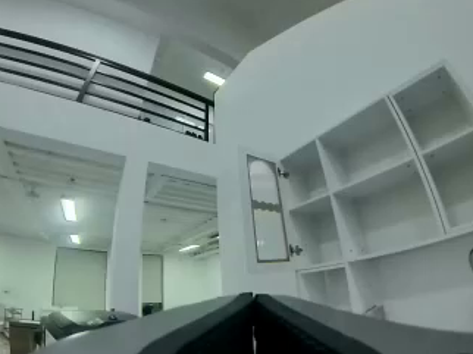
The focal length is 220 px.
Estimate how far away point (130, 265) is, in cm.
159.9
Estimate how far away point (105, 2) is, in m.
2.503
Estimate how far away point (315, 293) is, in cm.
109.3
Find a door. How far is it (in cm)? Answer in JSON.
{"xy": [265, 204], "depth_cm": 112.3}
